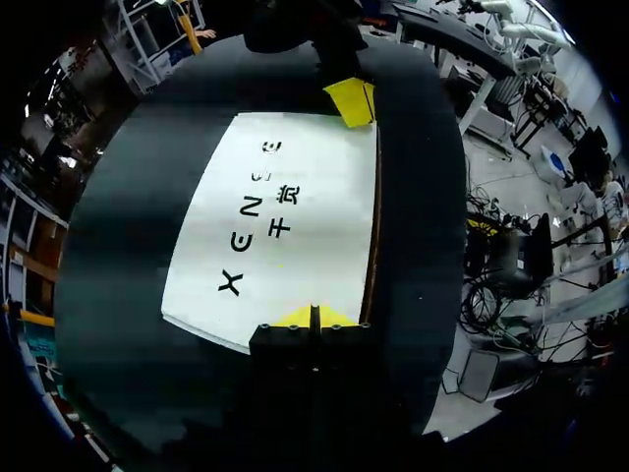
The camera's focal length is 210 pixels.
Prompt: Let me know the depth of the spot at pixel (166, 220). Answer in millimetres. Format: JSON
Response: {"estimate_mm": 184}

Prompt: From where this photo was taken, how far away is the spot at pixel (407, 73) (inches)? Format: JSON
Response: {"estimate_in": 10.7}

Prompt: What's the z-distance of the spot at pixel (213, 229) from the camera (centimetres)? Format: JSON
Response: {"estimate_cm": 13.0}

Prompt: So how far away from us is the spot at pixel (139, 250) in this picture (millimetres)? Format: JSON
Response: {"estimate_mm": 174}

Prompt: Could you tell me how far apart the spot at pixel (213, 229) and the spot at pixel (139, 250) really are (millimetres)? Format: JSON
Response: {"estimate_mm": 142}

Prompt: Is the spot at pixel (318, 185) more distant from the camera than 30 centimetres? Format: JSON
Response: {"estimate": false}

